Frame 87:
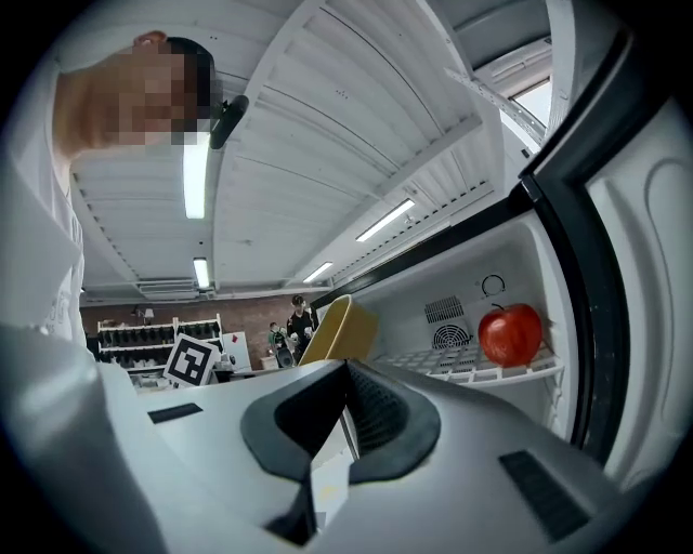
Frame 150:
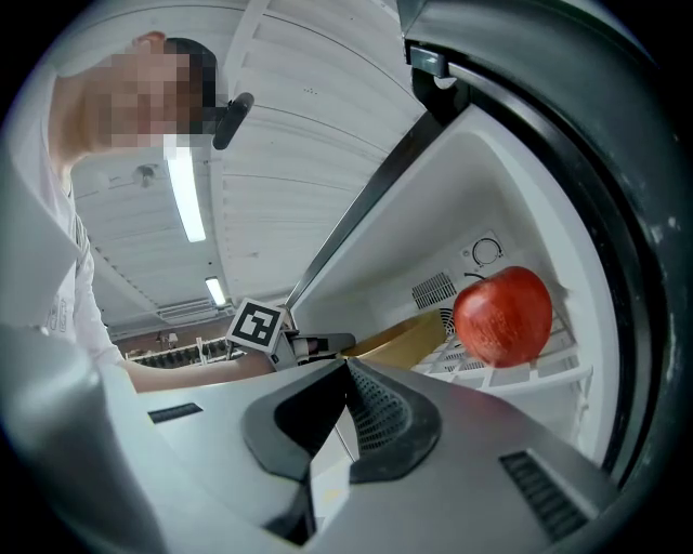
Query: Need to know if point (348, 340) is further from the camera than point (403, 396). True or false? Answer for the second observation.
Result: true
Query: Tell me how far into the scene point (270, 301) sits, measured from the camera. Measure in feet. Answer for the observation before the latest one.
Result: 14
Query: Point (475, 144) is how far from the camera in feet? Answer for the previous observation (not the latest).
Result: 5
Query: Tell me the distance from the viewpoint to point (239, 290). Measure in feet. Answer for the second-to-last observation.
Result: 12
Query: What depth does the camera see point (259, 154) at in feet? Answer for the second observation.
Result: 4
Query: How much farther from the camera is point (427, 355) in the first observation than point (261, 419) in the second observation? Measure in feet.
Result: 1
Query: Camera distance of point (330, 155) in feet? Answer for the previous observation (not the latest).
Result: 5
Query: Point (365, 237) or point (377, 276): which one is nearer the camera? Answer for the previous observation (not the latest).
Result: point (377, 276)
